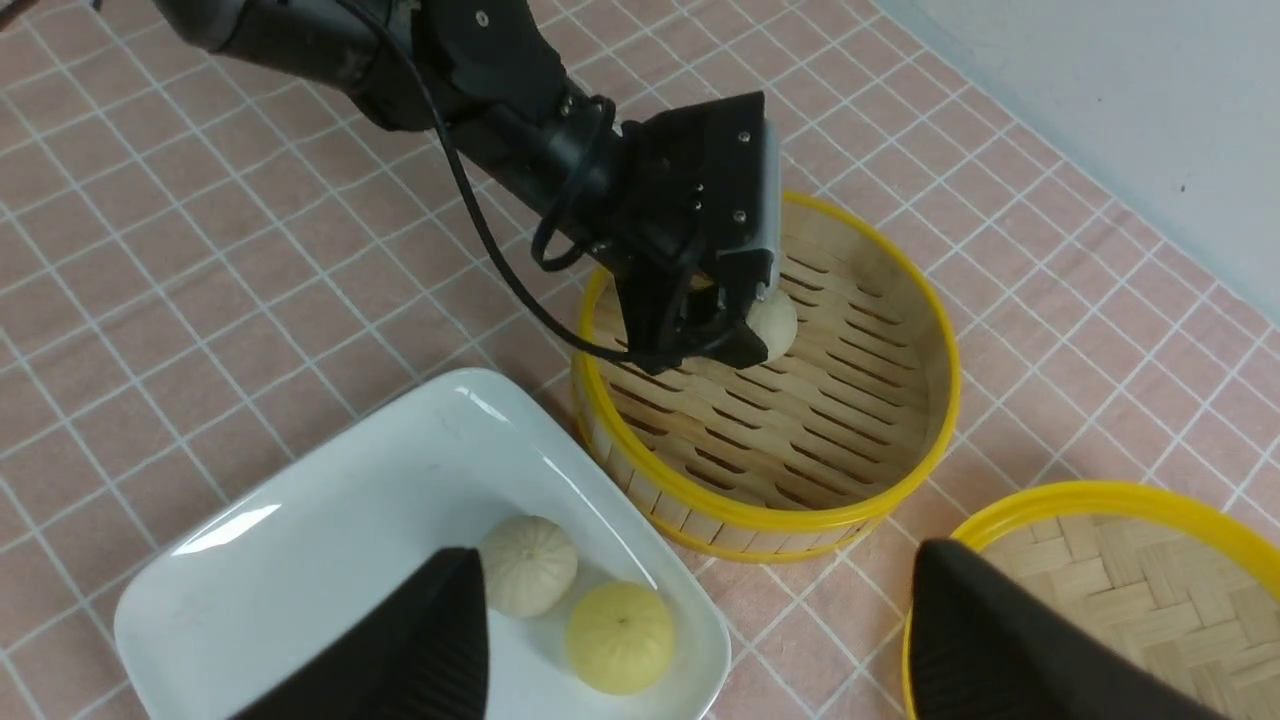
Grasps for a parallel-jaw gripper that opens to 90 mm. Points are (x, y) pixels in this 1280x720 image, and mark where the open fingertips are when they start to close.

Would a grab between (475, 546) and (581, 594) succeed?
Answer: Yes

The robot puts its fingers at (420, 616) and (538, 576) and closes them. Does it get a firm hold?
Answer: No

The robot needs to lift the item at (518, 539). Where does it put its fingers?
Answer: [[476, 569], [592, 569]]

